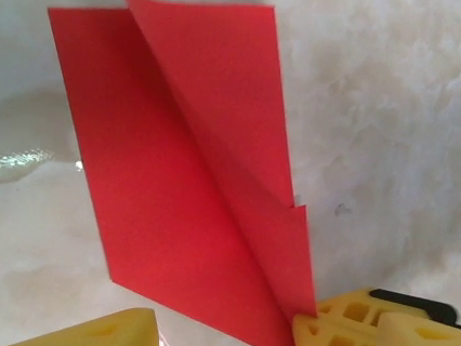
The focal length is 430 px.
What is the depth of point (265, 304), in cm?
20.5
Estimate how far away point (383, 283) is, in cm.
27.0
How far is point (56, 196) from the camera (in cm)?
14.3
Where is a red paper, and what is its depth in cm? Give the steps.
Location: (174, 82)
Opposite edges: (159, 1), (211, 326)
Size in pixels = √((211 - 159)² + (326 - 1)²) = 329 px
Actual size ≈ 13.5 cm
Distance from the camera = focal length · actual size / size in pixels = 430 · 13.5 / 329 = 17.6 cm
